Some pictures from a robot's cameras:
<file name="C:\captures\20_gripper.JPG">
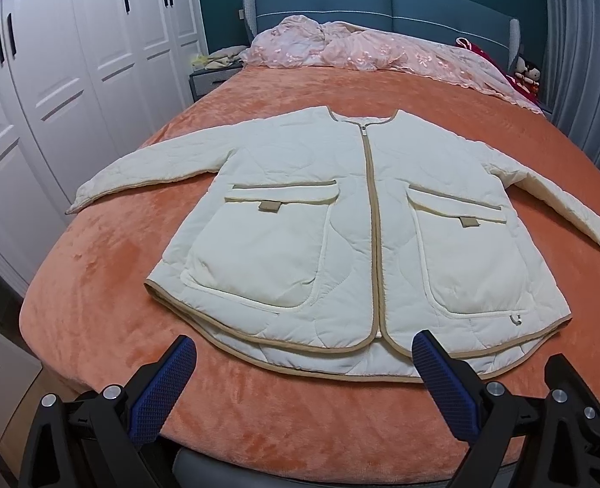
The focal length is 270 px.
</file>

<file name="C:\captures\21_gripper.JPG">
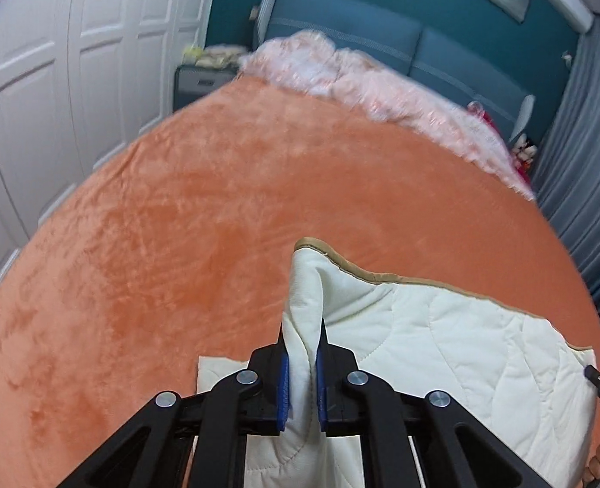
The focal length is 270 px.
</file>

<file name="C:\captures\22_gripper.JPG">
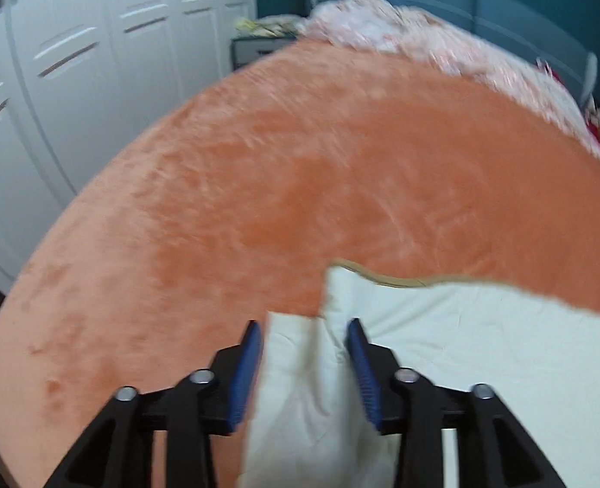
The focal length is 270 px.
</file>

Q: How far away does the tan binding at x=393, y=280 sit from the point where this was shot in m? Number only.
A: 0.213
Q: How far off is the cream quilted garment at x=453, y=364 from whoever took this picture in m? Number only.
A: 0.157
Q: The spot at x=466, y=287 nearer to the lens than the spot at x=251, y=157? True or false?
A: True
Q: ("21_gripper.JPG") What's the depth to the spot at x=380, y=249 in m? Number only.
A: 0.436
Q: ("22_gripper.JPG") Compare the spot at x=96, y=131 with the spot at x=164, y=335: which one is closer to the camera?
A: spot at x=164, y=335
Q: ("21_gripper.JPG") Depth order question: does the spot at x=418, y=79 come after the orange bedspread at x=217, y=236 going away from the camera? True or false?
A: True
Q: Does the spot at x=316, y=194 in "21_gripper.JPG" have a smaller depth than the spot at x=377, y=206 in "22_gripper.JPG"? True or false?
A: False
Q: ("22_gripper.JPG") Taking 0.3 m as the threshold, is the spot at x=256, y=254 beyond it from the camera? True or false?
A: False
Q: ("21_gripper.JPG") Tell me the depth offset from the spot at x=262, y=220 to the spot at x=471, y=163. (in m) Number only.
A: 0.652
